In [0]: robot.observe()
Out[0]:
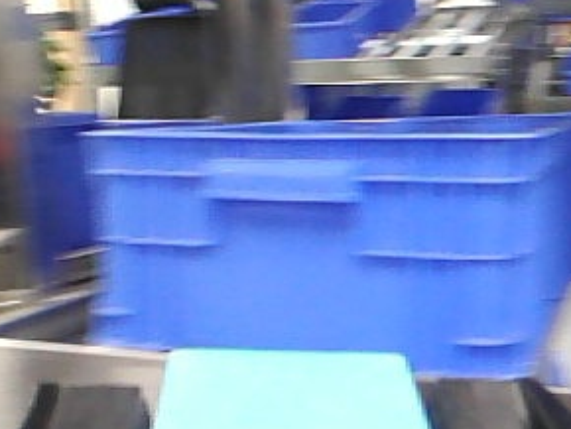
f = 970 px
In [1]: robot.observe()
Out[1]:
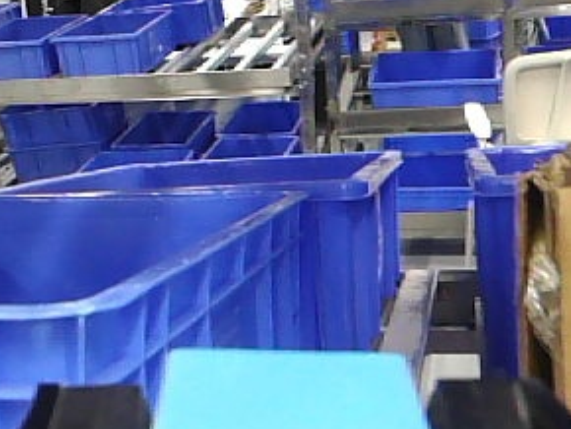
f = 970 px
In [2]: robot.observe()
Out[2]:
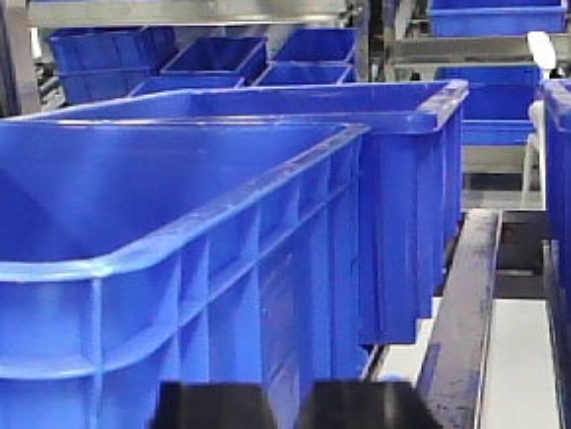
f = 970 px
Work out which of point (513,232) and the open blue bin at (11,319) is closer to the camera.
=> the open blue bin at (11,319)
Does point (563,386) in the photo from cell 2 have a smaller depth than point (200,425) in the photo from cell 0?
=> no
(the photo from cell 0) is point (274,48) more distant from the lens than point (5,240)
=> yes
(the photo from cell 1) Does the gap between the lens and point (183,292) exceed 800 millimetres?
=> no
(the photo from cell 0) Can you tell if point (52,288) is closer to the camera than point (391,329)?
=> no
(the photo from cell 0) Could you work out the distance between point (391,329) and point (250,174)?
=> 139 millimetres
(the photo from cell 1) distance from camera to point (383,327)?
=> 902 millimetres
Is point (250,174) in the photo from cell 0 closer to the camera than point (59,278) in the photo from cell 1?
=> yes
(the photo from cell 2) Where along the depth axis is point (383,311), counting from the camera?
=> 676 millimetres
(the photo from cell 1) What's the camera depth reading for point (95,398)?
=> 106 millimetres
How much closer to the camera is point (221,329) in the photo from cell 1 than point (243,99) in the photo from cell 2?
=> 632 millimetres
